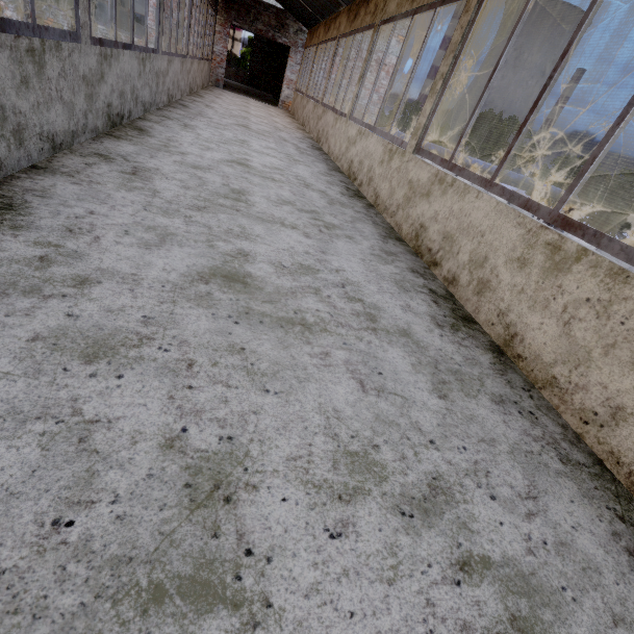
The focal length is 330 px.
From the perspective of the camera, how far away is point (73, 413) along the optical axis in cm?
108

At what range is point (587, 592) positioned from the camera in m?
1.14

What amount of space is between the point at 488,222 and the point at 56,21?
17213mm

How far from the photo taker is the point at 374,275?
2743 mm

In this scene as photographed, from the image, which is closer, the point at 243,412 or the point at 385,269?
the point at 243,412

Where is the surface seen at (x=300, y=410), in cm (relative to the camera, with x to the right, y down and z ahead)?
(-7, 39, 138)

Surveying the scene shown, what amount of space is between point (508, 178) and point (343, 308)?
692 inches

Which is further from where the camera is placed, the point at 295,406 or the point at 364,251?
the point at 364,251

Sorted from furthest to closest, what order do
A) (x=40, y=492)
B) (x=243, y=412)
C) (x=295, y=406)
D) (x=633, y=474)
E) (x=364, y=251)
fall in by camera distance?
(x=364, y=251) → (x=633, y=474) → (x=295, y=406) → (x=243, y=412) → (x=40, y=492)

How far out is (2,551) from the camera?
78cm

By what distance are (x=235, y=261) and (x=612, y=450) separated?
232cm

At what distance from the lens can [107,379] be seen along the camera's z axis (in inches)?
48.0

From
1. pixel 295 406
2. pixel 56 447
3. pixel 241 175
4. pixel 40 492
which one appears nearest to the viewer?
pixel 40 492

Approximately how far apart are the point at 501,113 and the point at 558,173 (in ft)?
30.5

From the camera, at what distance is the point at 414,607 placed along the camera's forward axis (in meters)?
0.95

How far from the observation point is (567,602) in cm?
110

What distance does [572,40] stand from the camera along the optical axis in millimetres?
2225

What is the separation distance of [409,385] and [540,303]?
112 cm

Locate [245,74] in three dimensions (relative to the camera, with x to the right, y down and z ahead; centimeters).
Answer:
(-476, -1605, 2167)

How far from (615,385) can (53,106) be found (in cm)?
427

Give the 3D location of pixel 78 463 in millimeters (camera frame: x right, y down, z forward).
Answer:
(-698, 429, 970)

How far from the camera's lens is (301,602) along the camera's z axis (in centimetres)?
88

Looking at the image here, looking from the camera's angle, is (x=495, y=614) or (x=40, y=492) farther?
(x=495, y=614)
